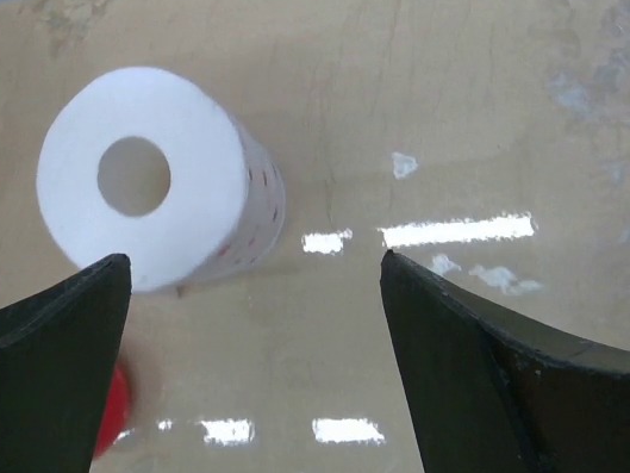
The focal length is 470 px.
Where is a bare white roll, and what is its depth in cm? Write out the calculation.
Pixel: (218, 219)
Edge pixels: (79, 266), (229, 116)
Size in the image = √((229 - 79)² + (266 - 116)²) = 212 px
Physical size ≈ 10.1 cm
Distance = focal length · physical size / size in the image = 470 · 10.1 / 212 = 22.4 cm
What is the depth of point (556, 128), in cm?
29.1
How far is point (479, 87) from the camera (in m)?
0.30
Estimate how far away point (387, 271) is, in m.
0.14
